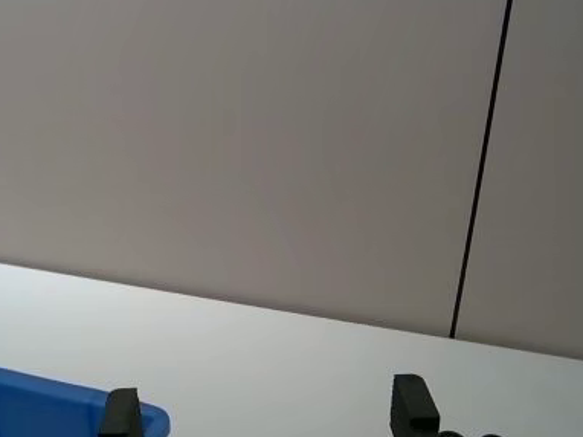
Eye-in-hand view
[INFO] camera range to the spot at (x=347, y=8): 19.7 in
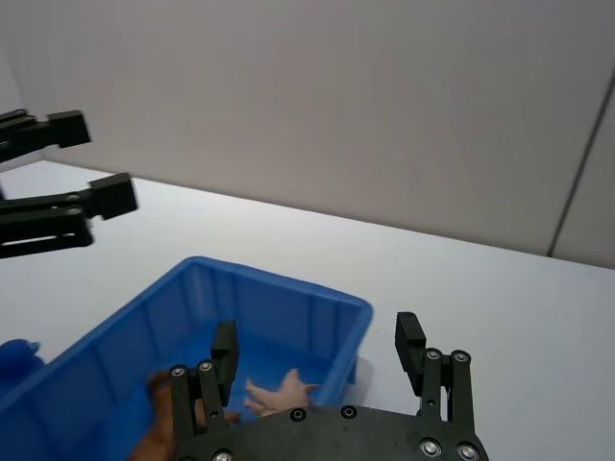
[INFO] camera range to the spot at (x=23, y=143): 8.2 in
